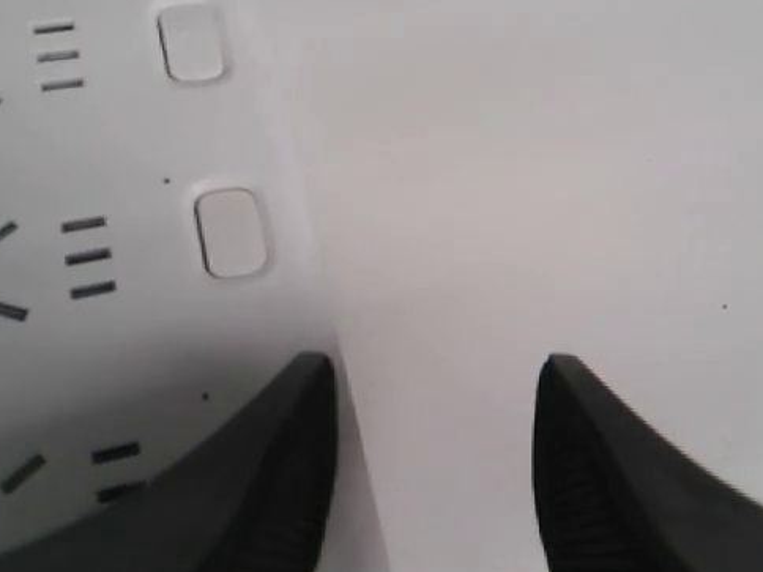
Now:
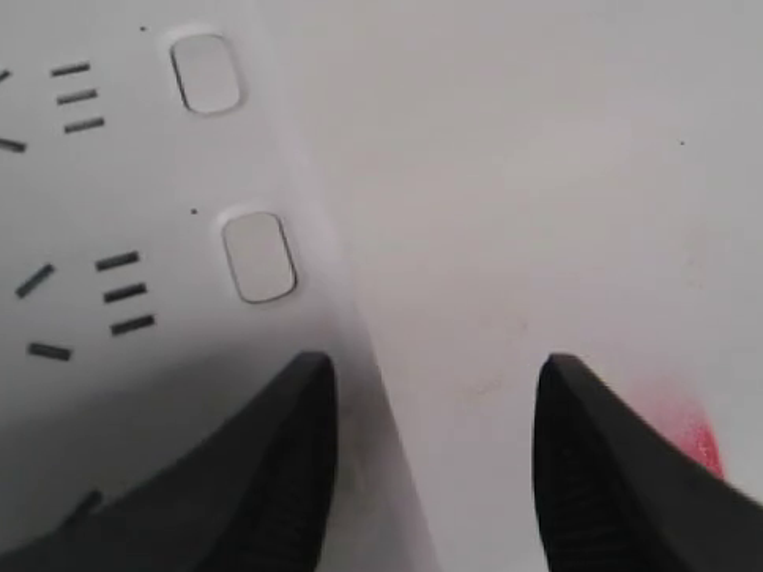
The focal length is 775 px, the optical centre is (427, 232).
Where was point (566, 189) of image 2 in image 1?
[601, 352]
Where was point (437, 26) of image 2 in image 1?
[475, 163]
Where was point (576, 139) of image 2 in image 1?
[614, 295]
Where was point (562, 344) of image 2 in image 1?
hidden
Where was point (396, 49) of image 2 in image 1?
[430, 187]
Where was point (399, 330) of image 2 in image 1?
[415, 507]
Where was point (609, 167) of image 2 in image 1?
[647, 329]
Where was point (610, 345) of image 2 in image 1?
hidden
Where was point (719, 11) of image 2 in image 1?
out of view
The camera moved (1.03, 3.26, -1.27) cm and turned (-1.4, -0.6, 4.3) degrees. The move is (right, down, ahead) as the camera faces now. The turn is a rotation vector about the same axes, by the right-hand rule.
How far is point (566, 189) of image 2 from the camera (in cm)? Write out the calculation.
In image 1: (601, 352)
Lens distortion: small
Corrected for the turn = (601, 352) rotated by (1.4, 0.6, -4.3) degrees = (617, 319)
Parallax in y = 319 - 189 = 130 px
Pixels from centre = 319 - 232 = 87 px
Depth = (focal length · move down - pixels from centre · move ahead) / parallax = (775 · 3.26 - 87 · (-1.27)) / 130 = (2526.5 - (-110.49)) / 130 = 2636.99 / 130 = 20.3 cm
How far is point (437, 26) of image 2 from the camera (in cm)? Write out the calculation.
In image 1: (475, 163)
Lens distortion: small
Corrected for the turn = (475, 163) rotated by (1.4, 0.6, -4.3) degrees = (477, 140)
Parallax in y = 140 - 26 = 114 px
Pixels from centre = 140 - 232 = -92 px
Depth = (focal length · move down - pixels from centre · move ahead) / parallax = (775 · 3.26 - (-92) · (-1.27)) / 114 = (2526.5 - 116.84) / 114 = 2409.66 / 114 = 21.1 cm
